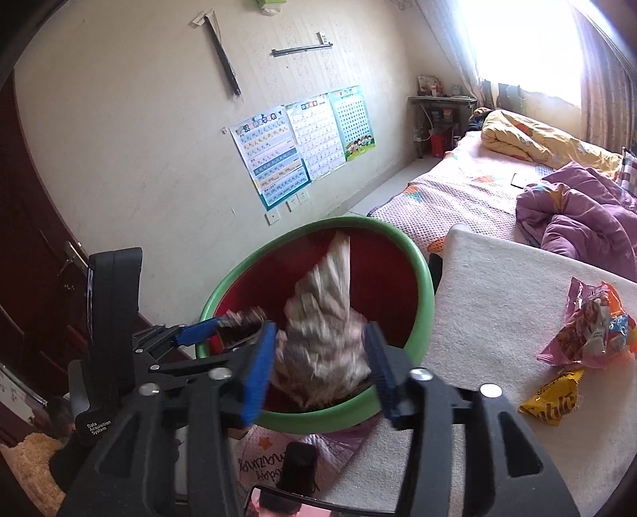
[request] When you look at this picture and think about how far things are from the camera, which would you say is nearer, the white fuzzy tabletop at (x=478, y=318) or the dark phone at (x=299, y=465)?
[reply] The white fuzzy tabletop, by the look of it.
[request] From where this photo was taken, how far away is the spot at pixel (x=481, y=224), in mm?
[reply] The depth is 771 millimetres.
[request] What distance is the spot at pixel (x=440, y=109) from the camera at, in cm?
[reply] Close to 203.8 centimetres.
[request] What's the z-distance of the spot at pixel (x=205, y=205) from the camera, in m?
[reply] Roughly 1.205 metres from the viewpoint.
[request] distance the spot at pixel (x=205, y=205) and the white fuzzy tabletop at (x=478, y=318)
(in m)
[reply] Estimated: 1.326 metres.
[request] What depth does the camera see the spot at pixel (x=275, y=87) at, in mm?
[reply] The camera is 1163 millimetres from the spot at pixel (x=275, y=87).
